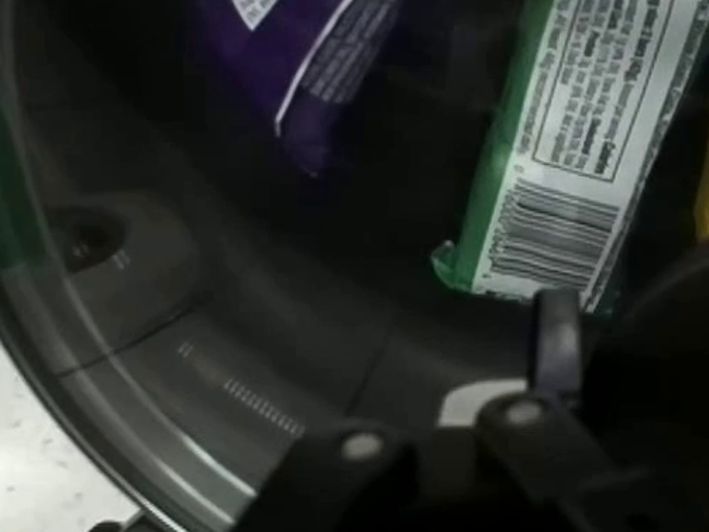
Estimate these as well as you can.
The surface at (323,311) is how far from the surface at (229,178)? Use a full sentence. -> Measured in 3D, the distance from the surface at (229,178) to the surface at (323,311) is 0.043 meters.
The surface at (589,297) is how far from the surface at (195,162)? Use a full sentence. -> Measured in 3D, the distance from the surface at (195,162) to the surface at (589,297) is 0.103 meters.
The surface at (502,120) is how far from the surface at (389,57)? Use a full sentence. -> Measured in 3D, the distance from the surface at (389,57) to the surface at (502,120) is 0.034 meters.
